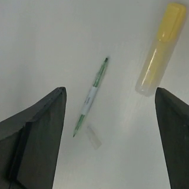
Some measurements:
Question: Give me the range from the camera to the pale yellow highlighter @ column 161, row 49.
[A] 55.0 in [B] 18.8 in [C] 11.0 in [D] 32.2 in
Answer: [C] 11.0 in

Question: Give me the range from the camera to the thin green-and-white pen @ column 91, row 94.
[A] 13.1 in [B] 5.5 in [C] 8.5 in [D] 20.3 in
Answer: [A] 13.1 in

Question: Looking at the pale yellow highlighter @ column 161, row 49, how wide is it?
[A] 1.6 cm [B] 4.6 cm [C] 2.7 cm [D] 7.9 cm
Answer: [C] 2.7 cm

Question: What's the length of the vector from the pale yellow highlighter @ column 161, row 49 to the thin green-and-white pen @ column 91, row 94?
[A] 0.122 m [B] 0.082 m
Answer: [A] 0.122 m

